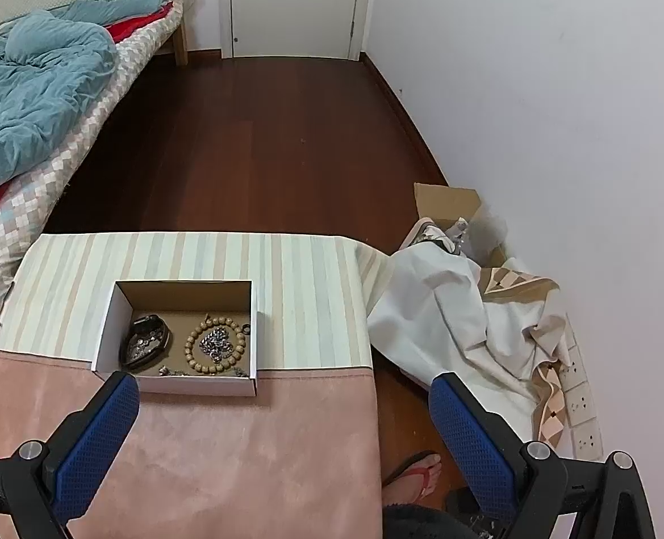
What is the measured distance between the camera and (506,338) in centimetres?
69.3

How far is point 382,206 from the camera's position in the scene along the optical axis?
127.4 centimetres

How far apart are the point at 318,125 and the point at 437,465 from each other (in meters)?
1.44

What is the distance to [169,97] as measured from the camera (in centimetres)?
158.7

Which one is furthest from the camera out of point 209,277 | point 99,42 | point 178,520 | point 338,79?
point 338,79

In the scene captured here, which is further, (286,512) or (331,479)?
(331,479)

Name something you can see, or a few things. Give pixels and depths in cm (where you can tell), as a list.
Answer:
- black band [145, 340]
- sandal [412, 470]: 70.1 cm
- wooden bead bracelet [195, 343]
- cloth-covered table [228, 484]: 31.9 cm
- white cardboard box [178, 384]: 33.2 cm

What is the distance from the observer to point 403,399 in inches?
33.33

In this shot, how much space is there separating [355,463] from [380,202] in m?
1.05

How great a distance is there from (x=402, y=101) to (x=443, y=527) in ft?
5.78

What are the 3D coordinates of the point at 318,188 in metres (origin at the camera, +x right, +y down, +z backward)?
(-0.045, -0.302, -1.277)

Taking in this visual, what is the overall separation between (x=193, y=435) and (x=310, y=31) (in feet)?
7.78

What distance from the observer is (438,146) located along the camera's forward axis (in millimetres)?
1325

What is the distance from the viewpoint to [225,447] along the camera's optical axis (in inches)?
13.53

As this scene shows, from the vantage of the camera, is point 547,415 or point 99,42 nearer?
point 547,415

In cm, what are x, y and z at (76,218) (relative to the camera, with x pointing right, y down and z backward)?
(-92.3, -19.6, -102.4)

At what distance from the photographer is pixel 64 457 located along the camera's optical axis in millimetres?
55

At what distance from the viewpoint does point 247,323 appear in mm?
437
